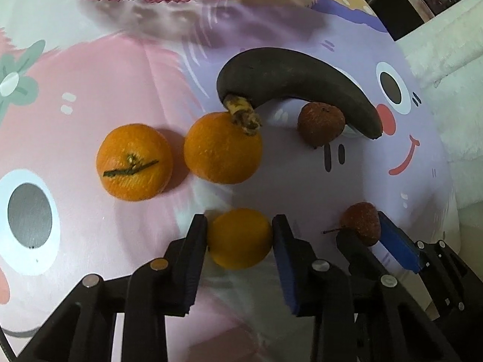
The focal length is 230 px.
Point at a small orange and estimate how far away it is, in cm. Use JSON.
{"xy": [239, 238], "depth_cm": 10.6}
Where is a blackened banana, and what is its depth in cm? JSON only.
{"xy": [298, 78], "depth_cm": 13.4}
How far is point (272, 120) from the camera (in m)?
0.155
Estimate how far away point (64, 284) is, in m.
0.098
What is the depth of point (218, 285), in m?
0.125
